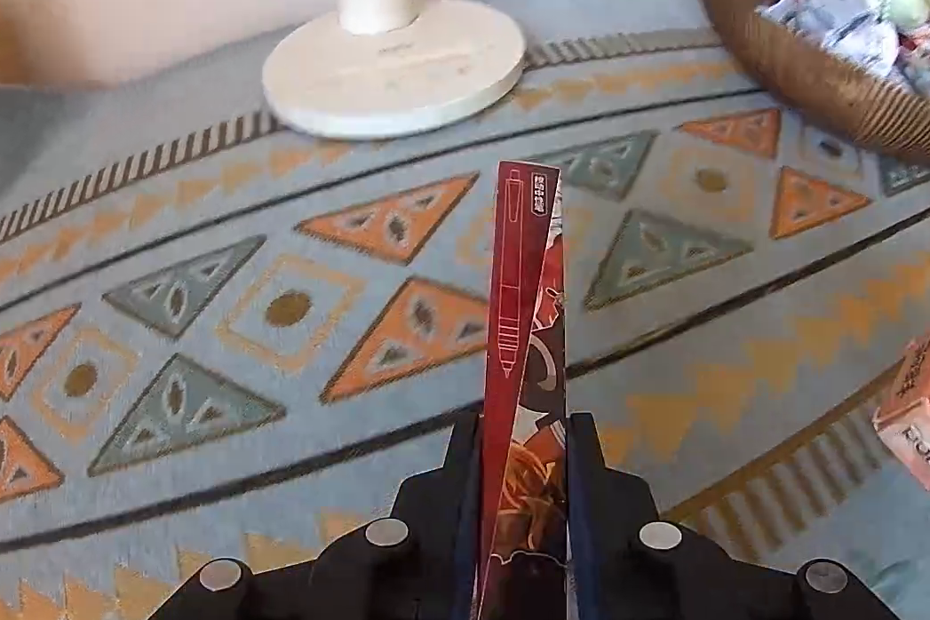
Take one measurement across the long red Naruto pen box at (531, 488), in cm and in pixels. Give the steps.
Physical span ≈ 1.5 cm
Edge pixels: (482, 488), (565, 489)
Span in the image = √((565 - 482)² + (489 - 488)²) = 83 px
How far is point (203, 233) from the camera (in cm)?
21.9
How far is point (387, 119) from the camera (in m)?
0.250
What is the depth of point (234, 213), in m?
0.227
